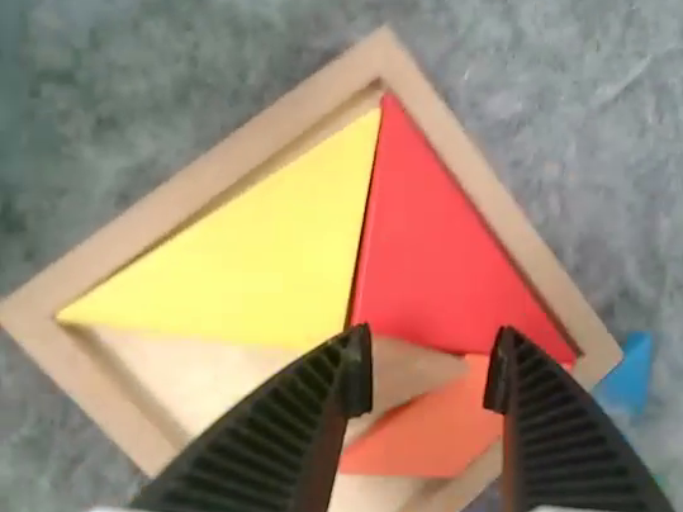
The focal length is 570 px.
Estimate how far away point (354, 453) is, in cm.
15.8
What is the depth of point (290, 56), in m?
0.16
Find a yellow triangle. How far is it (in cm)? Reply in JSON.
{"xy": [259, 271], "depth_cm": 15.0}
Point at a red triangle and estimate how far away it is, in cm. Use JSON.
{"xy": [439, 284], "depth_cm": 16.3}
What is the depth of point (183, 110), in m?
0.15
